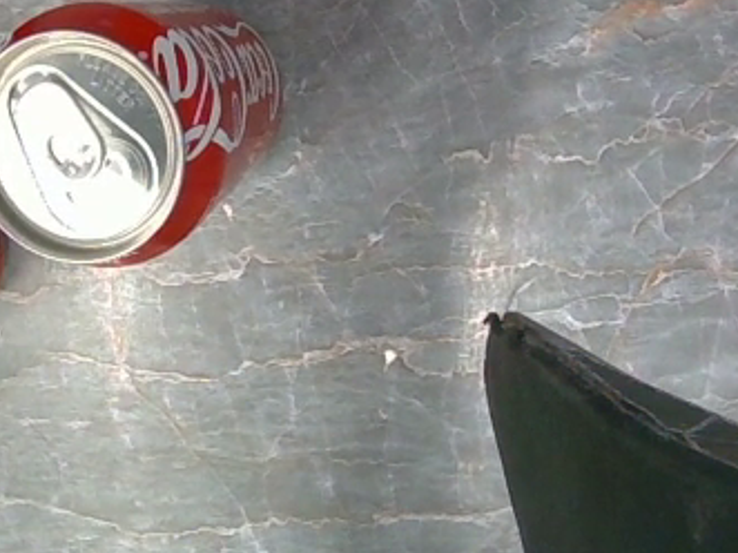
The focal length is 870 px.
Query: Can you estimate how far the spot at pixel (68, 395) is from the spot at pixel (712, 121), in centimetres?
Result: 25.3 cm.
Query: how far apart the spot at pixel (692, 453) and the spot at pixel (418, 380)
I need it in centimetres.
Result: 23.8 cm.
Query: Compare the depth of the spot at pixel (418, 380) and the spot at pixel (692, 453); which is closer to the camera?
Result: The spot at pixel (692, 453).
